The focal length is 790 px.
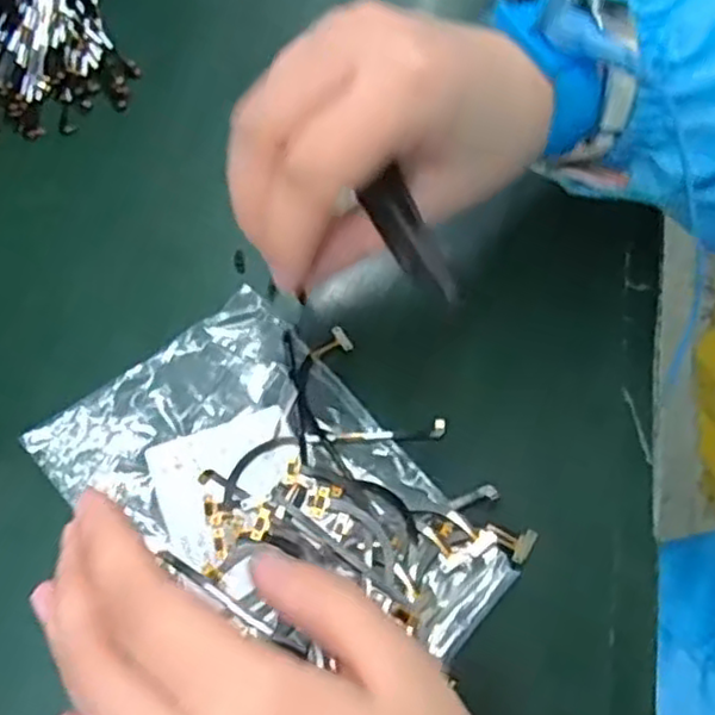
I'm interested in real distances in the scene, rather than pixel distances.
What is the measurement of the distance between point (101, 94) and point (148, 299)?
0.106m

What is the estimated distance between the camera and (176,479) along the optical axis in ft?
0.910

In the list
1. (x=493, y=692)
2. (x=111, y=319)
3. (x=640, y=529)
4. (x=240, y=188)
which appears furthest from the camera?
(x=111, y=319)

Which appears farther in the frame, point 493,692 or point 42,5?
point 42,5

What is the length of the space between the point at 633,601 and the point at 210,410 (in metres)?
0.163

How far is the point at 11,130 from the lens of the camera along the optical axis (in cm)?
34.5

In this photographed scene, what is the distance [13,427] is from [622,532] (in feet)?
0.729

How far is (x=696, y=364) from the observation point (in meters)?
1.114

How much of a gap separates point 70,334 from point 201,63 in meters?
0.144

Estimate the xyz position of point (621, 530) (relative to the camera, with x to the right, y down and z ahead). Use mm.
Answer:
(93, 61, 276)

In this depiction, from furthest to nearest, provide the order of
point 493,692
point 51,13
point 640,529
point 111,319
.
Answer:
point 51,13
point 111,319
point 640,529
point 493,692

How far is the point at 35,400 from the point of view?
0.299 metres

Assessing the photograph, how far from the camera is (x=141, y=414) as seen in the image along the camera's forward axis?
0.944ft

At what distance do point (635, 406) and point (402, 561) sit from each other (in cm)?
11.0

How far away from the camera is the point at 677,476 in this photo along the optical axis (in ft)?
3.560

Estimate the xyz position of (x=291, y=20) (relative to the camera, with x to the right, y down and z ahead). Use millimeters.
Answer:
(-32, -162, 386)

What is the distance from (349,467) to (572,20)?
16.3 cm

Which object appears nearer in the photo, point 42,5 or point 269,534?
point 269,534

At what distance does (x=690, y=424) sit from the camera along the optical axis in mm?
1108

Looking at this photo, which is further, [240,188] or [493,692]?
[493,692]

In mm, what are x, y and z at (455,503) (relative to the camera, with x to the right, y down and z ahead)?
(34, 51, 275)

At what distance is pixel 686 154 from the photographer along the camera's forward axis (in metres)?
0.268

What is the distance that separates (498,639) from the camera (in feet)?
0.844
